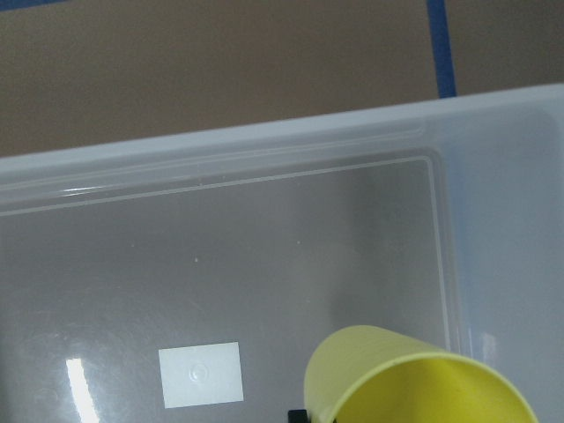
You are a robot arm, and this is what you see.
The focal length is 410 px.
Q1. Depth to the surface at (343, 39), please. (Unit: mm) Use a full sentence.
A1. The distance between the lens and the surface at (343, 39) is 223 millimetres.

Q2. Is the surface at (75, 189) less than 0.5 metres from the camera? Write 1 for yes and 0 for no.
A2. 1

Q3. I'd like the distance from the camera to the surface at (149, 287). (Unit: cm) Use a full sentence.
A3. The estimated depth of the surface at (149, 287) from the camera is 22.9 centimetres.

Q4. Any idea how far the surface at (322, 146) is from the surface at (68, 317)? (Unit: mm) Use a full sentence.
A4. The surface at (68, 317) lies at a distance from the surface at (322, 146) of about 171 millimetres.

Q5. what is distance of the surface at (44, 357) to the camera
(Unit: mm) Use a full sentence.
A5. Along the camera's viewing axis, the surface at (44, 357) is 230 millimetres out.

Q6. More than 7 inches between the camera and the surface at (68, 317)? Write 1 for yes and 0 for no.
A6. 1

